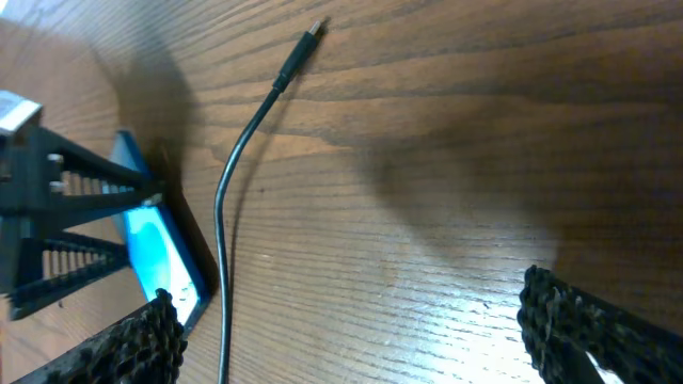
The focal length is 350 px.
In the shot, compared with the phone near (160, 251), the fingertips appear lower.
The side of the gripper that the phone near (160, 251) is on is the left.
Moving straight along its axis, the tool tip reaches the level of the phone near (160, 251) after 12 centimetres.
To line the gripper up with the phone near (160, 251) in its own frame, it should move 12 centimetres left and 6 centimetres down.
